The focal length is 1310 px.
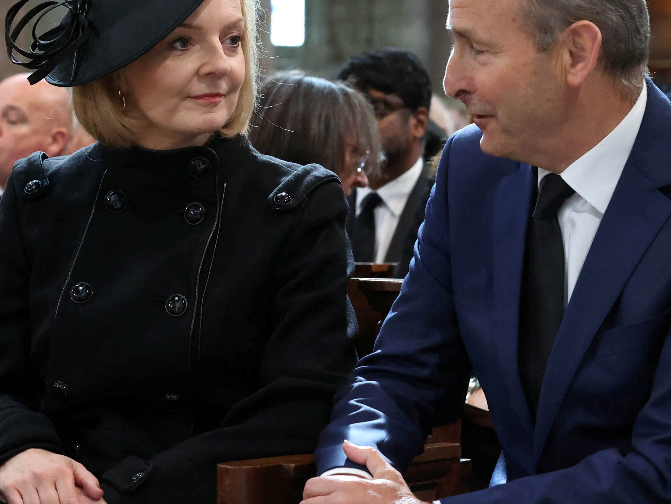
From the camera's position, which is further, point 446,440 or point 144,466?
point 446,440

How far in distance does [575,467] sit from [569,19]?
736 mm

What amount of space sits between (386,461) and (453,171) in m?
0.60

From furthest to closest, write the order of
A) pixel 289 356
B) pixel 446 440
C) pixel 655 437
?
1. pixel 446 440
2. pixel 289 356
3. pixel 655 437

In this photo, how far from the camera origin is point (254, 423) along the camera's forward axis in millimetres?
2342

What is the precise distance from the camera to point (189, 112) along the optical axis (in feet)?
8.23

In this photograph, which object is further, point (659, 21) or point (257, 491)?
point (659, 21)

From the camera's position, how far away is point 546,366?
217cm

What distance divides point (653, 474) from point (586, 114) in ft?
2.04

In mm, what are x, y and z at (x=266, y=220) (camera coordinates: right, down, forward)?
(-130, -59, 2483)

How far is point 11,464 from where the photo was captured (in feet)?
7.56

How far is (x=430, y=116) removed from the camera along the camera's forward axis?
6.88m

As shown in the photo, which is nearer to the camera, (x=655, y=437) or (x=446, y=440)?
(x=655, y=437)

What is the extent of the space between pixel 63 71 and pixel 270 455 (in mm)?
833

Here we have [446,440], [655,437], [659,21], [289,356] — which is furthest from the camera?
[659,21]

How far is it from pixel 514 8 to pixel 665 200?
41 cm

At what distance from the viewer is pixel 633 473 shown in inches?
78.6

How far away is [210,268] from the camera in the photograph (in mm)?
2456

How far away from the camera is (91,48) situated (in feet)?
8.13

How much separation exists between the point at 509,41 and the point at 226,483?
2.85ft

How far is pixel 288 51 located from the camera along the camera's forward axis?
65.9 ft

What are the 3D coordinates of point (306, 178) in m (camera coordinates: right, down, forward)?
(-0.06, -0.14, 2.52)

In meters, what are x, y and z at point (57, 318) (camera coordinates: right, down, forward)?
(-0.52, 0.12, 2.47)
